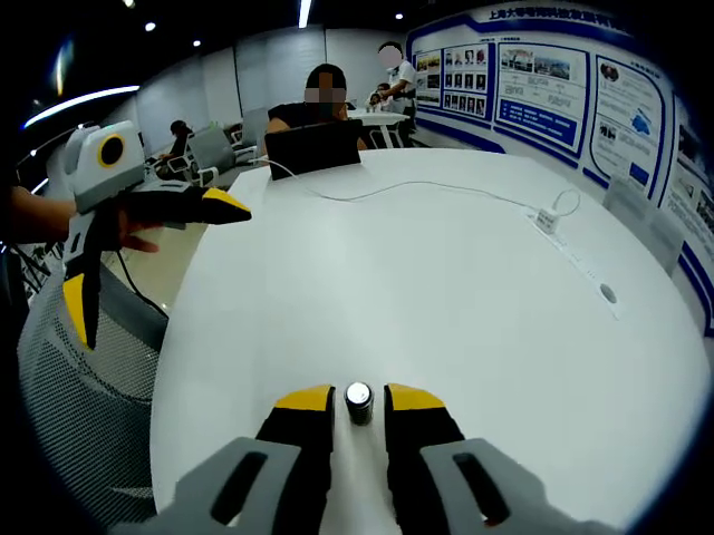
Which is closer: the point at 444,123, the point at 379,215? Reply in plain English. In this photo, of the point at 444,123 and the point at 379,215, the one closer to the camera is the point at 379,215.
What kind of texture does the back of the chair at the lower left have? A grey mesh weave
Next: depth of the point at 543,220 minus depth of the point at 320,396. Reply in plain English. With the point at 320,396 set to zero depth, the point at 543,220 sits at 204 mm.
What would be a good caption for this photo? A gripper with yellow-tipped fingers reaches around a small dark cylinder on a white table in a busy office.
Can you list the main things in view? There is a white table with a small dark cylinder, a laptop, a white cable and a power strip, along with two grippers, chairs, people and wall posters.
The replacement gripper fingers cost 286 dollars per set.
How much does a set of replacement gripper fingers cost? A set of replacement gripper fingers costs 286 dollars.
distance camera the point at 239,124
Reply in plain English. Looking through the camera, the point at 239,124 is about 3149 mm away.
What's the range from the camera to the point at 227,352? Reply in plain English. From where the picture was taken, the point at 227,352 is about 185 mm away.
